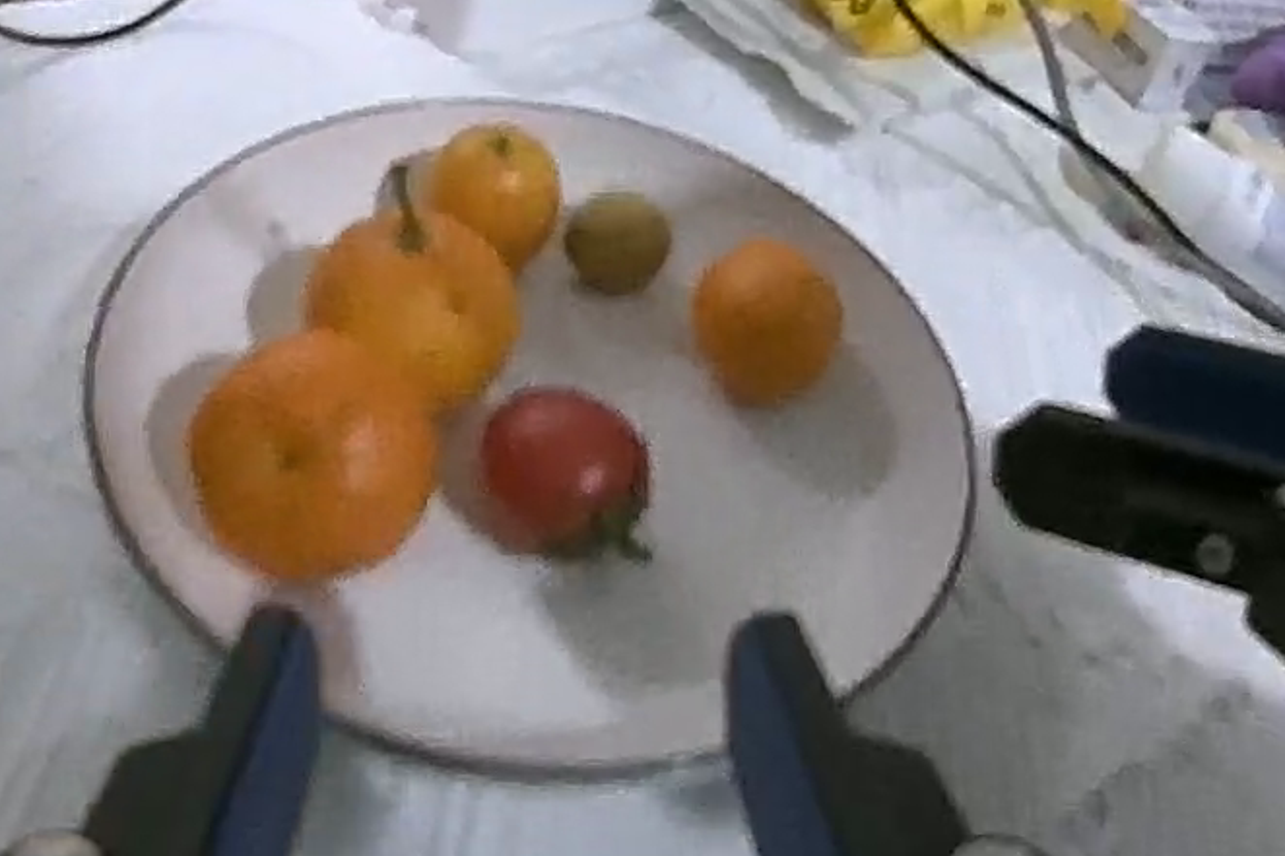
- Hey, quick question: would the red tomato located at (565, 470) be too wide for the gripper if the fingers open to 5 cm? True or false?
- false
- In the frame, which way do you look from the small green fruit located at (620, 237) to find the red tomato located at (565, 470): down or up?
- down
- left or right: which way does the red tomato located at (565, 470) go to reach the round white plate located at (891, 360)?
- right
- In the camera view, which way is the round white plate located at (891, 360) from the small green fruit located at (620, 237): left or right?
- right
